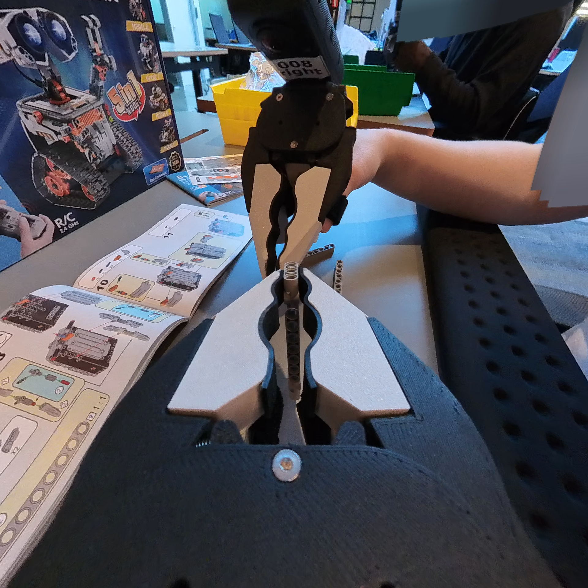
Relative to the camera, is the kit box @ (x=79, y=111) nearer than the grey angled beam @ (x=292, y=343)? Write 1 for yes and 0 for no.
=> 0
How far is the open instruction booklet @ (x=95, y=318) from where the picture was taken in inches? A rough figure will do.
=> around 7 inches
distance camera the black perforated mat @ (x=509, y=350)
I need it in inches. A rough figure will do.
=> around 7 inches
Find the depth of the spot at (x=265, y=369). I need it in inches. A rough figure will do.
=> around 3 inches
